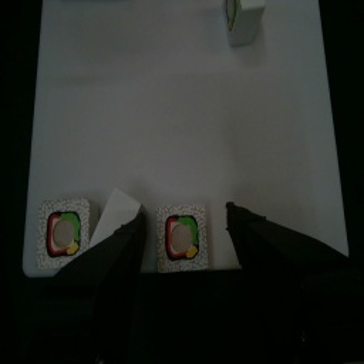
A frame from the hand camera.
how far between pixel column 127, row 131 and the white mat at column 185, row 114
3.8 cm

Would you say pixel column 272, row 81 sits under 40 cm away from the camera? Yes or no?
yes

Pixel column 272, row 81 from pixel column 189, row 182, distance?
7.5 cm

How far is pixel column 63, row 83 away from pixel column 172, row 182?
8.7 cm

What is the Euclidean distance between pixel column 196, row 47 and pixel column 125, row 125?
6.2 cm

